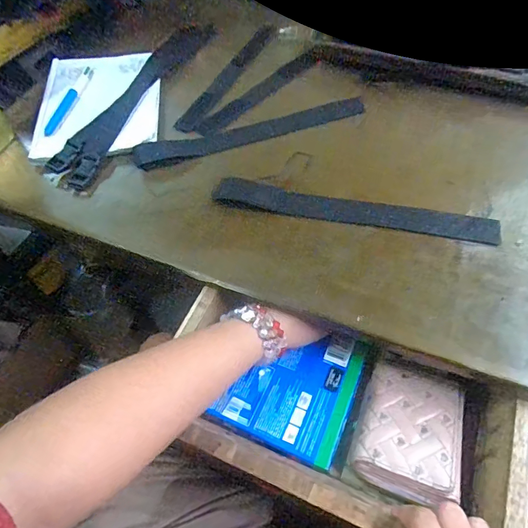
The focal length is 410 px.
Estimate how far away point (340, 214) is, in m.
0.411
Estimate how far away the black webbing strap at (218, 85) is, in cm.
54.6
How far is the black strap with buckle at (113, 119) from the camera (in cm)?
51.2
